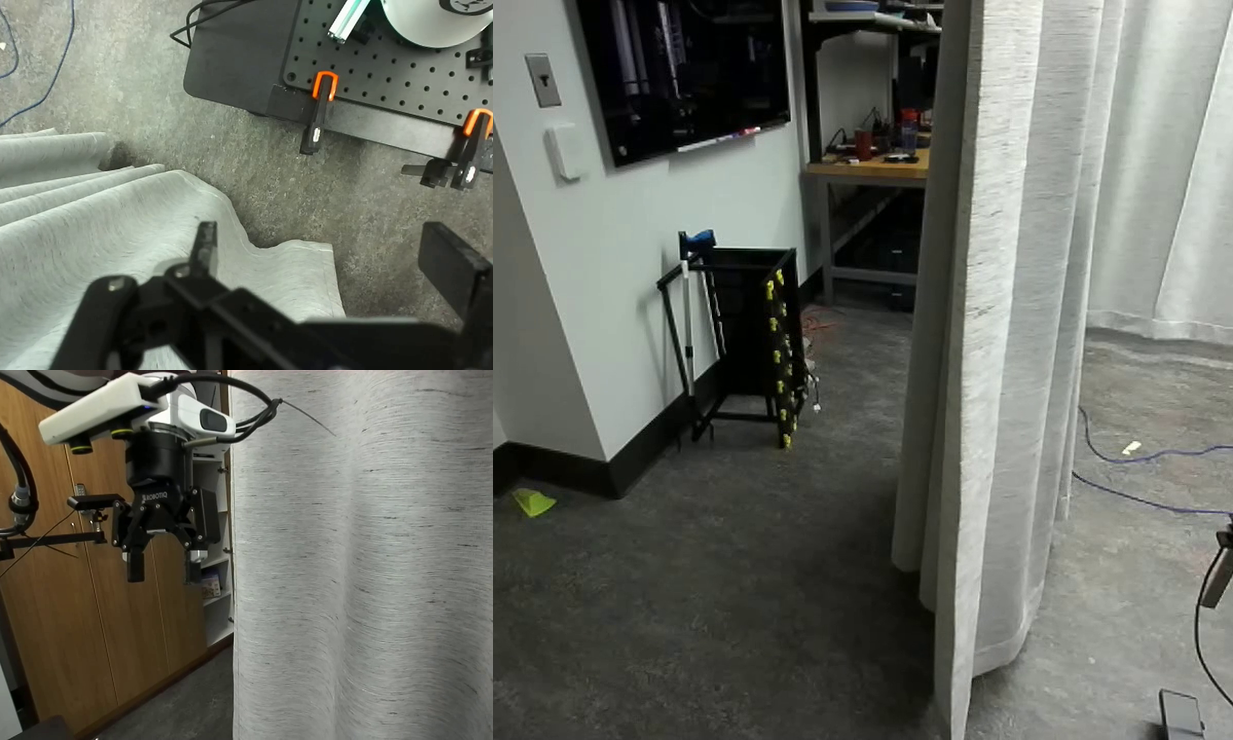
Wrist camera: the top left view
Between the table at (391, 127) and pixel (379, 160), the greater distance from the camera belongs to pixel (379, 160).
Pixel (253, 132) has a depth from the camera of 4.6 ft.
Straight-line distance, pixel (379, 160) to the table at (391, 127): 3.1 ft.
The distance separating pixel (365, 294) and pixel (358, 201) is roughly 1.2 ft.
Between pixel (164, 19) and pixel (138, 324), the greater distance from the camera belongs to pixel (164, 19).
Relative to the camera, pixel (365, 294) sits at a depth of 4.8 ft.
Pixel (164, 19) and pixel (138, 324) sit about 4.6 ft from each other.
